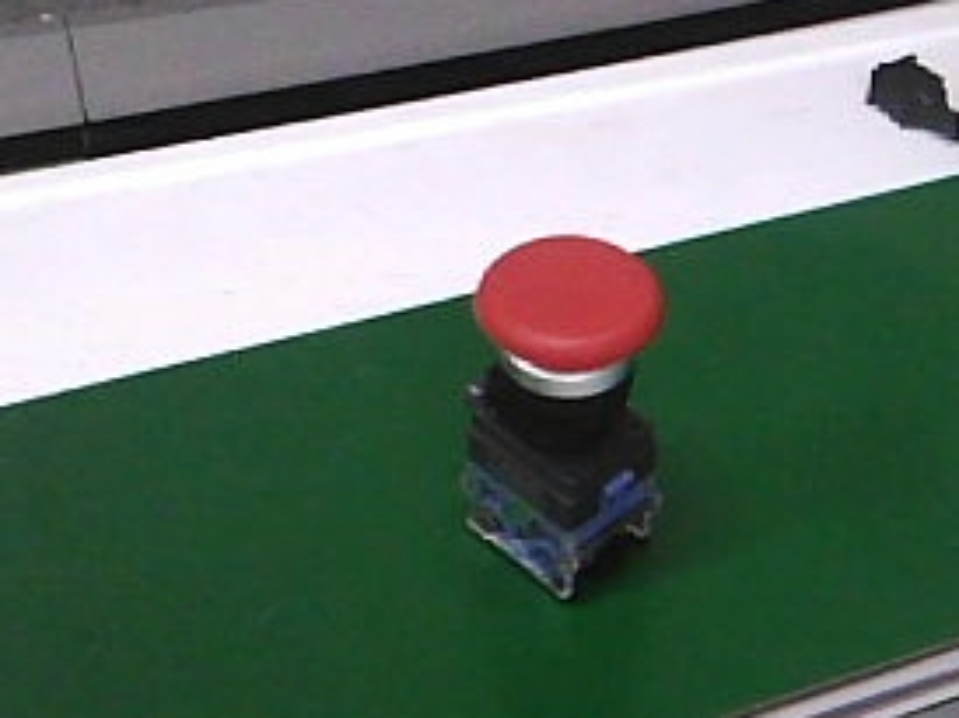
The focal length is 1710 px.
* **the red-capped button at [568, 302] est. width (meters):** 0.035
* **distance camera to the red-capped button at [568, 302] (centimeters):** 32.5
